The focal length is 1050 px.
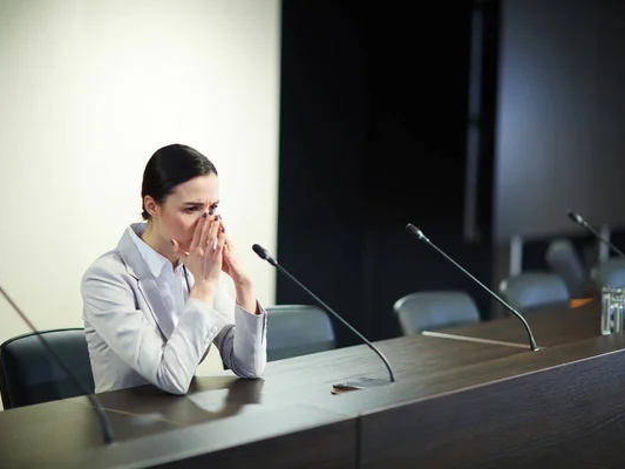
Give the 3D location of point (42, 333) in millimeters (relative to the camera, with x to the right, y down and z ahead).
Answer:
(-710, 261, 2750)

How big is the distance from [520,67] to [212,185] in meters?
3.24

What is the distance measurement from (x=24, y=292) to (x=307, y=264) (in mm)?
2089

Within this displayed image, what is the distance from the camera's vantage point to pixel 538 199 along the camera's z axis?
5.64 metres

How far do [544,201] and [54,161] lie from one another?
9.40 feet

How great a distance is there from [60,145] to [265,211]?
1167 mm

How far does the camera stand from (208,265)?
2.44 m

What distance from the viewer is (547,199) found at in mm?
5694

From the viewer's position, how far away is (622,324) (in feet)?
11.1

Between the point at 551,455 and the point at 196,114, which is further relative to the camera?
the point at 196,114

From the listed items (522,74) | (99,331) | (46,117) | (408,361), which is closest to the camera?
(99,331)

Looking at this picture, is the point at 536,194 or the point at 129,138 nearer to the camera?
the point at 129,138

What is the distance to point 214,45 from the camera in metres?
4.41

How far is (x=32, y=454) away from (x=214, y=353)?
9.13 feet

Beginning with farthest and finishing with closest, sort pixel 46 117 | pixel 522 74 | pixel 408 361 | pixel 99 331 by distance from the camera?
pixel 522 74 > pixel 46 117 > pixel 408 361 > pixel 99 331

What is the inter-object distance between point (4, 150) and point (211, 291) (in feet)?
5.28

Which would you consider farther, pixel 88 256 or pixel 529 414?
pixel 88 256

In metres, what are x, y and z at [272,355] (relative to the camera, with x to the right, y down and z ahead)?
(-0.13, 0.38, 3.30)

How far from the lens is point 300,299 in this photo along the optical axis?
5496 millimetres

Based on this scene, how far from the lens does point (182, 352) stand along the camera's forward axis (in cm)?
234

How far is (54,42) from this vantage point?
3808 millimetres

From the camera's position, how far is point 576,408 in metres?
2.59

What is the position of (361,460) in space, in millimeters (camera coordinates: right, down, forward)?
(93, 429, 1988)
